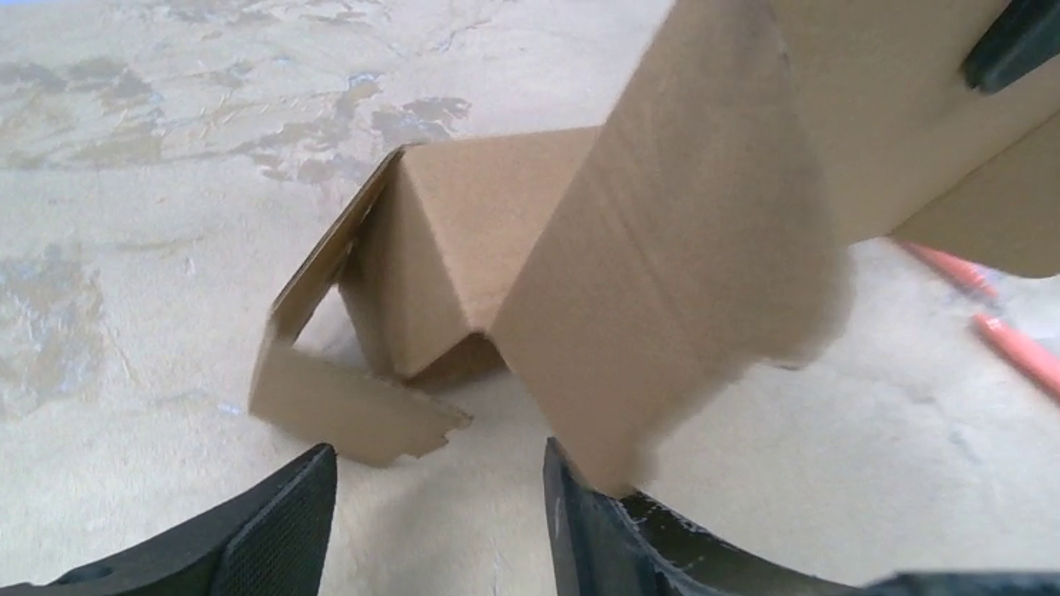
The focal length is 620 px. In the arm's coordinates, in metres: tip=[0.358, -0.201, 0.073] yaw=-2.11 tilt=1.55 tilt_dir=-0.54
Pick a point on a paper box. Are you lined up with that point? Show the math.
Paper box: at (612, 256)
Spot straight below the gripper: (435, 548)
Error right in the image: about 0.022 m
Error up in the image: about -0.004 m
Image right, in the arm's axes = (cos(yaw), sin(yaw)) = (cos(-2.11), sin(-2.11)) = (-0.513, -0.858)
Image up, in the arm's axes = (-sin(yaw), cos(yaw)) = (0.858, -0.513)
Move = error right * image right + error up * image up = 0.022 * (-0.513, -0.858) + (-0.004) * (0.858, -0.513) = (-0.015, -0.017) m
Goal = tip + move = (0.358, -0.201) + (-0.015, -0.017) = (0.343, -0.218) m
Distance to move = sqrt((-0.015)^2 + (-0.017)^2) = 0.023 m
Lined up (within 0.02 m)? 0.023 >= 0.02, so no
